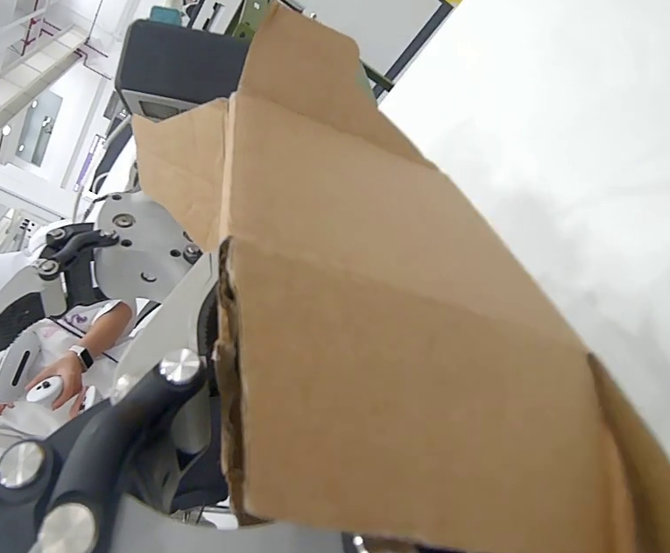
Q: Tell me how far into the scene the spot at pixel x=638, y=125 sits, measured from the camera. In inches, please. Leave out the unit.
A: 10.6
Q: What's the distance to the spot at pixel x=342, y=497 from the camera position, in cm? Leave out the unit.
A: 6.4
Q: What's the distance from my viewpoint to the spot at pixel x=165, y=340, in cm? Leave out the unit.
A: 9.0
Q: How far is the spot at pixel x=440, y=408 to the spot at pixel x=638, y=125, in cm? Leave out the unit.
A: 27.4
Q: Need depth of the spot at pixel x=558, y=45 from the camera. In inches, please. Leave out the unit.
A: 13.3
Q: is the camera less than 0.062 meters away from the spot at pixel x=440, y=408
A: no
